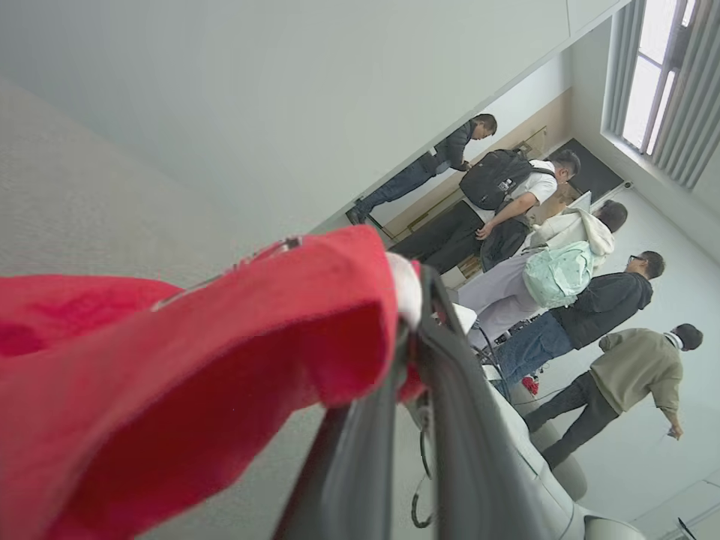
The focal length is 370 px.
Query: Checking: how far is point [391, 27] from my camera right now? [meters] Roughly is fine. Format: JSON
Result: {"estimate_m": 0.71}
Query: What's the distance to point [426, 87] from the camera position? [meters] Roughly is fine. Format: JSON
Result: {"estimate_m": 0.84}
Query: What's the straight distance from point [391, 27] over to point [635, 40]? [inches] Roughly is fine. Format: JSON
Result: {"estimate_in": 88}
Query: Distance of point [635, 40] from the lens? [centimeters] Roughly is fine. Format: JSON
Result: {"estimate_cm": 197}
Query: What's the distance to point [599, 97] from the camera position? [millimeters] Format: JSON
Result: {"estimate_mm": 2562}
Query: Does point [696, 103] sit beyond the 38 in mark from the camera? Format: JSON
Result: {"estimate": true}
